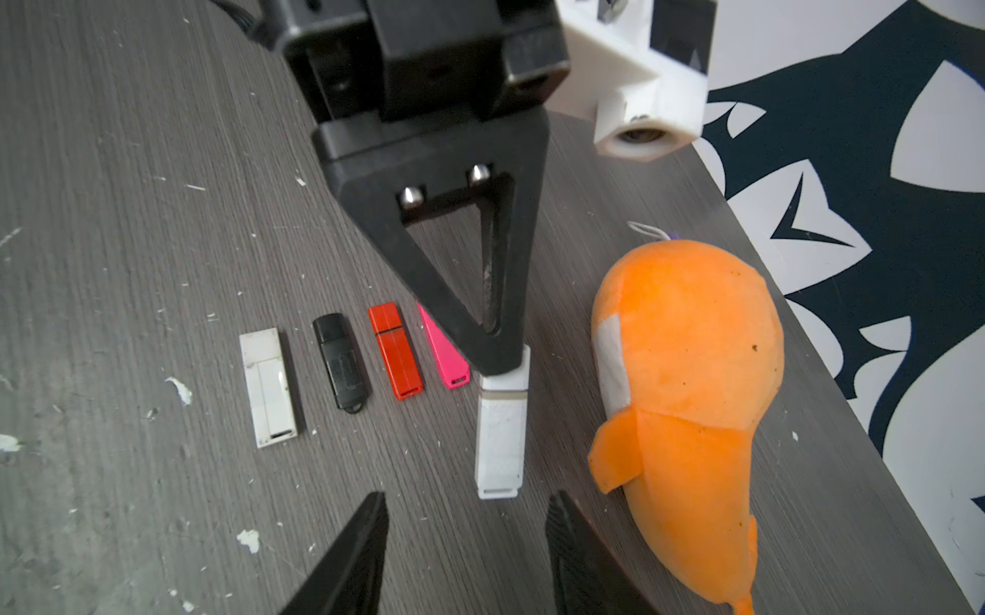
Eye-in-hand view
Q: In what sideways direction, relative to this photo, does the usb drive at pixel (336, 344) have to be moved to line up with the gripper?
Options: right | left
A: right
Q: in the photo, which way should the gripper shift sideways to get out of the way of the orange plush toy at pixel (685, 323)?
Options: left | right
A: left
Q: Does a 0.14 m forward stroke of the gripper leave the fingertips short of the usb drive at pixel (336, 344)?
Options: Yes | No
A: No
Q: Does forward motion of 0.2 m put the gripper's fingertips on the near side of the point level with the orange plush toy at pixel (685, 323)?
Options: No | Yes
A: No
